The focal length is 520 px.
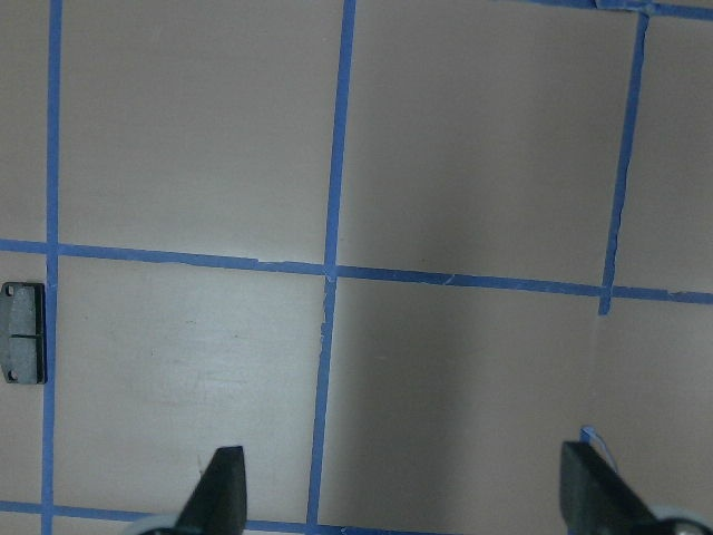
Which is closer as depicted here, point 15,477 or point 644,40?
point 644,40

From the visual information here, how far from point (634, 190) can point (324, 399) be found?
32.7 cm

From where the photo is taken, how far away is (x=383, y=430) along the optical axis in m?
0.464

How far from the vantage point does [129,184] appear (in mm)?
437

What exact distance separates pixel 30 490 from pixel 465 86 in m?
0.527

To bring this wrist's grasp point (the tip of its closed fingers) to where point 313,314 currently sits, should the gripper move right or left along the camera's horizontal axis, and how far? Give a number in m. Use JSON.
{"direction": "left", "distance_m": 0.054}

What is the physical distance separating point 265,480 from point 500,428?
218 millimetres

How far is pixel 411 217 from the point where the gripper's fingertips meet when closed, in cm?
30.3

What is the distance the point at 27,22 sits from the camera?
0.422 meters

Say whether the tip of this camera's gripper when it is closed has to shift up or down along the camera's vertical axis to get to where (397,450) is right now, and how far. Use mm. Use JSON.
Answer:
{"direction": "down", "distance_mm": 108}

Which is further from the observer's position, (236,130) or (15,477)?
(15,477)

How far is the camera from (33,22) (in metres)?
0.422

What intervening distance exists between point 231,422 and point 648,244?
0.401 m

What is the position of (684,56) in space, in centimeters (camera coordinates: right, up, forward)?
(27.3, 17.8, 43.3)

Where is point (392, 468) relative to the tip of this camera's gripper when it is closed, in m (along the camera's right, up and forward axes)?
(0.017, -0.125, 0.308)

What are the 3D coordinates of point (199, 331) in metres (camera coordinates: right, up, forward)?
(-0.142, -0.057, 0.452)

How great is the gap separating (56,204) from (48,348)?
12.6cm

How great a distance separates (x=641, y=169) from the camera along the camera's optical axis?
44.3cm

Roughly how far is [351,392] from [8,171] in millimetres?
350

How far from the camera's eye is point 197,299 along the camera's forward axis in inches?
17.68

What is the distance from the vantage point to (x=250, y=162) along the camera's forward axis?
437 mm

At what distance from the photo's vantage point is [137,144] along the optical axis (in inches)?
17.09

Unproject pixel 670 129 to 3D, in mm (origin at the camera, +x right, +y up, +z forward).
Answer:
(264, 117, 440)

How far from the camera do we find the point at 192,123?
1.420ft

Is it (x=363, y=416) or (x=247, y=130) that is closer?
(x=247, y=130)
